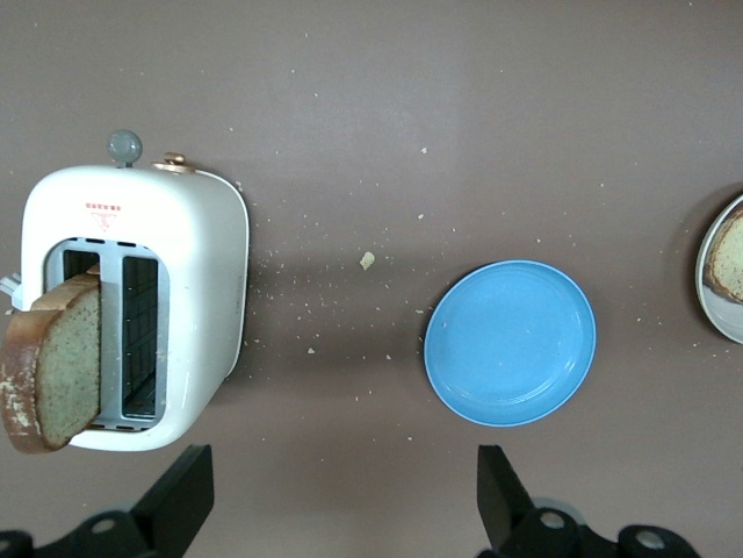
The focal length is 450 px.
From the wrist camera's view, on which side of the gripper, right or left, could another object sit without sharing the toaster's side? Answer in JSON.

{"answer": "right"}

To lose sight of the toaster as quickly as possible by panning, which way should the camera go, left or right? Answer in JSON.

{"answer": "right"}

Suppose a toy car drives from the blue plate at (509,348) straight to the photo's right side. Does it have to cross the middle of the photo? Answer in JSON.

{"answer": "no"}

